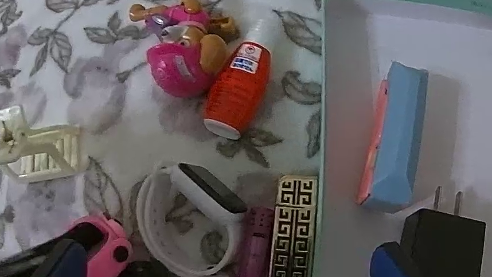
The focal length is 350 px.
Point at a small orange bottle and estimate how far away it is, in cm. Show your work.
Position in the image: (236, 92)
Edge pixels: (225, 65), (266, 84)
Size in the image = sqrt((266 - 225)^2 + (84 - 65)^2) = 45 px
Physical size: about 2.5 cm
Distance = focal length * physical size / size in the image = 350 * 2.5 / 45 = 19.4 cm
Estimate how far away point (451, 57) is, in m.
0.184
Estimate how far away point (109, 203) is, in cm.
19.4
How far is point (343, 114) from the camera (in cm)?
18.5
